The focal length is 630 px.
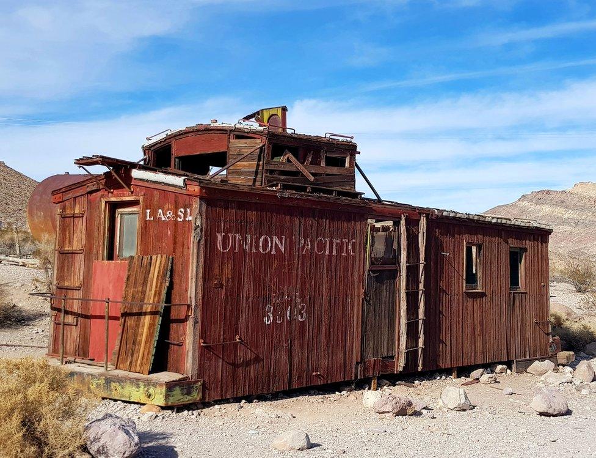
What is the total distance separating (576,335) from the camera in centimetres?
1870

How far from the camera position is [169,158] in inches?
556

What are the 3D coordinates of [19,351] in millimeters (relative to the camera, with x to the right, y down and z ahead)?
(-6468, 2834, 14609)

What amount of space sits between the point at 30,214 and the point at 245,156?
5699 mm

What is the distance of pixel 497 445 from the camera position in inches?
357

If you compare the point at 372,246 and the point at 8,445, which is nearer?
the point at 8,445

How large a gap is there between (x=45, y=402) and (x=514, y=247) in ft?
40.6

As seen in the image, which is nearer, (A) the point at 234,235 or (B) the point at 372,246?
(A) the point at 234,235

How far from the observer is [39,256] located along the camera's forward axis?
74.5 ft

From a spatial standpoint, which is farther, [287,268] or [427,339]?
[427,339]

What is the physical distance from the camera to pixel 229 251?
10.0 metres

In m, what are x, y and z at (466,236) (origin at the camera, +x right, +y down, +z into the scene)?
(3.90, 0.18, 14.58)

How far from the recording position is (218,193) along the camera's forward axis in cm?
980

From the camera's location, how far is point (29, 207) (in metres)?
14.5

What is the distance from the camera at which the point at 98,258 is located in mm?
11047

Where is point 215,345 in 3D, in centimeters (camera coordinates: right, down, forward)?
(-128, 180, 972)

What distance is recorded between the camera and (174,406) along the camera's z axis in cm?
920

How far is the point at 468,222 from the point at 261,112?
213 inches

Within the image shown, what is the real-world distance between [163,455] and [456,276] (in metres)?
8.64

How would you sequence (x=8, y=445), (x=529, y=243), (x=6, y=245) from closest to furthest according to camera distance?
(x=8, y=445), (x=529, y=243), (x=6, y=245)

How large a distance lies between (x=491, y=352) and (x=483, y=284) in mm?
1659

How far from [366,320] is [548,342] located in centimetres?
692

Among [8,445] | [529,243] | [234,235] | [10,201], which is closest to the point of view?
[8,445]
